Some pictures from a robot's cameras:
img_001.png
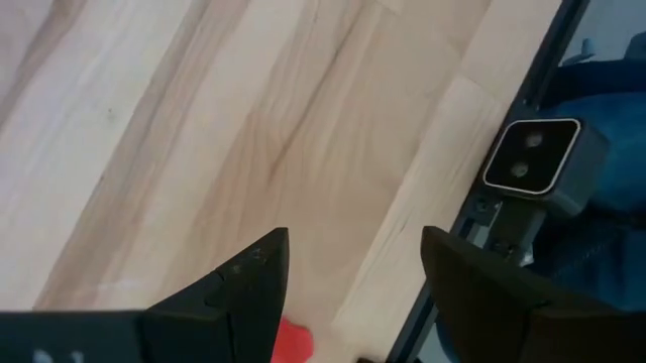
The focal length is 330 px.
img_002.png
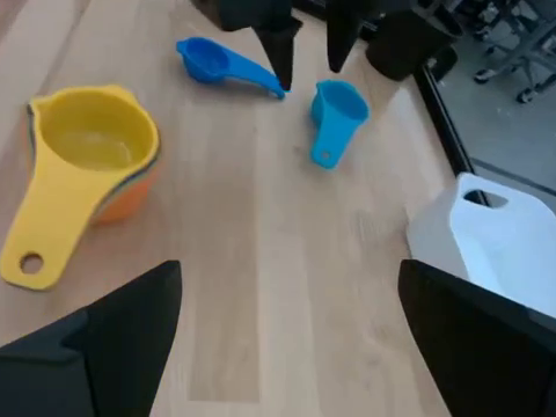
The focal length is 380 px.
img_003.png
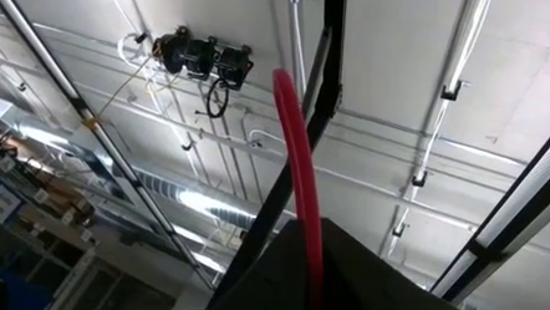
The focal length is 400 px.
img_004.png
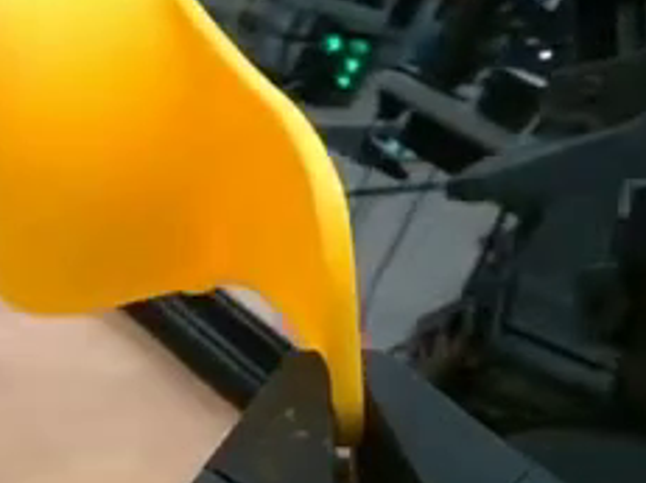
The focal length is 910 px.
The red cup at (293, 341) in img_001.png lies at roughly 170 mm from the camera.
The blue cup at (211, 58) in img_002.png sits 386 mm from the camera.
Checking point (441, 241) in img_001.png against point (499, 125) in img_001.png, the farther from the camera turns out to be point (499, 125) in img_001.png.
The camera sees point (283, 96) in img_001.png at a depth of 166 mm.
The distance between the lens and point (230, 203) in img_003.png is 4092 mm.
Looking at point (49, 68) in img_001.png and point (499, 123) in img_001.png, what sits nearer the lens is point (49, 68) in img_001.png.
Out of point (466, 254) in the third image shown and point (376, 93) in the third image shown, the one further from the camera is point (376, 93) in the third image shown.
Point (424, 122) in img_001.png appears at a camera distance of 189 mm.
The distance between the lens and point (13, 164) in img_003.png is 2668 mm.
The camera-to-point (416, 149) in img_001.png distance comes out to 189 mm.
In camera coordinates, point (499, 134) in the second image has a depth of 2983 mm.
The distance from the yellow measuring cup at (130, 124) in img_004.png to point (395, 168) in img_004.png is 909 mm.
